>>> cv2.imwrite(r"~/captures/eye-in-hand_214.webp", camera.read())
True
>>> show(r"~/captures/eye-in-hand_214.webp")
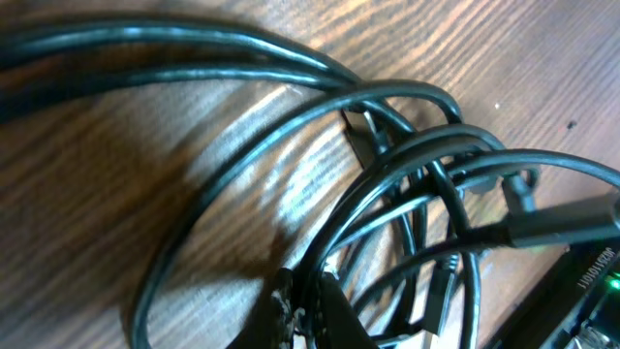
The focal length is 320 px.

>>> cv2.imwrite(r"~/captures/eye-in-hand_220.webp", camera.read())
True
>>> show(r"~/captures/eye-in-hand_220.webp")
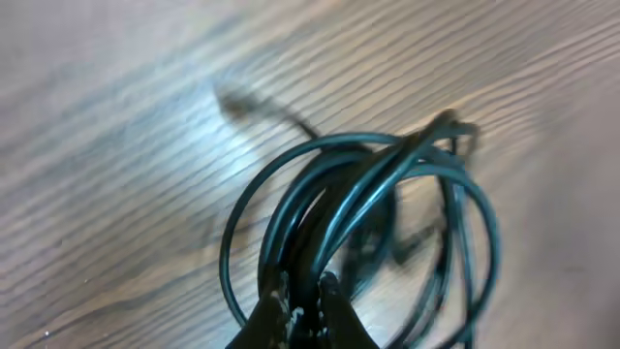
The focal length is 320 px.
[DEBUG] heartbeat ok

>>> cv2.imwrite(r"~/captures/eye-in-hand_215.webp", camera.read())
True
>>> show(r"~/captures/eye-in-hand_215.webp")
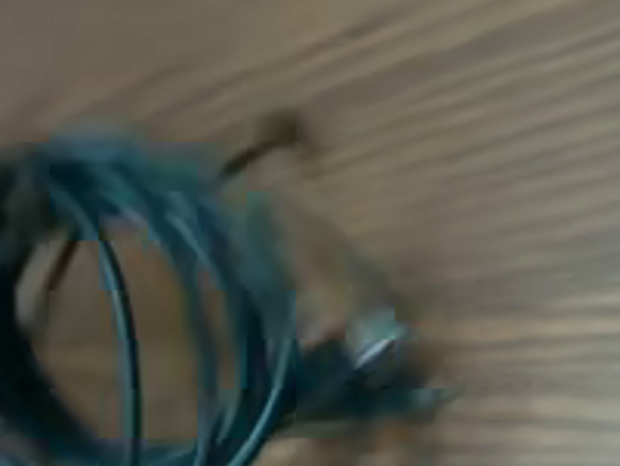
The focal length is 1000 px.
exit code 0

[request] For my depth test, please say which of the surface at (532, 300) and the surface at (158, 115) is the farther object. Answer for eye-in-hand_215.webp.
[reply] the surface at (158, 115)
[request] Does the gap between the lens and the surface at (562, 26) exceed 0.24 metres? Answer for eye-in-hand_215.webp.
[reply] yes
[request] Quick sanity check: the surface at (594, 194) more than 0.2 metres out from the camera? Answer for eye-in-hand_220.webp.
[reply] yes
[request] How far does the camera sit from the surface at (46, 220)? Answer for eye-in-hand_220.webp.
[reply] 0.164 metres
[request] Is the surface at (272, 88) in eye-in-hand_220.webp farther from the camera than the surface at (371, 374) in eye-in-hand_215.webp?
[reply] no
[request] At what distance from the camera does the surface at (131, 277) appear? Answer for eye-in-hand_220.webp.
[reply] 0.176 metres
